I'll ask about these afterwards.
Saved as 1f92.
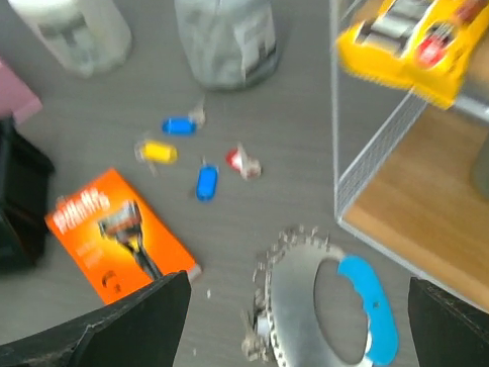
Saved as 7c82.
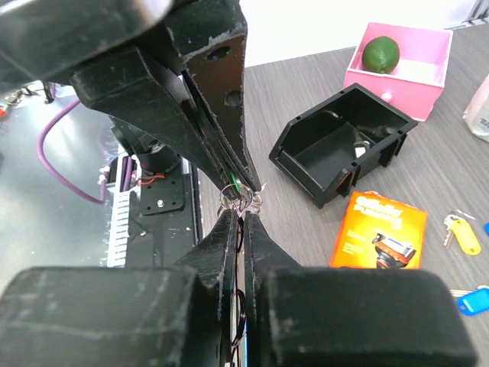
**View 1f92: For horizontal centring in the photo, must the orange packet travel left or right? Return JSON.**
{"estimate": "right"}

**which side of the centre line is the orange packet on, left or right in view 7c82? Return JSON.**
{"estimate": "right"}

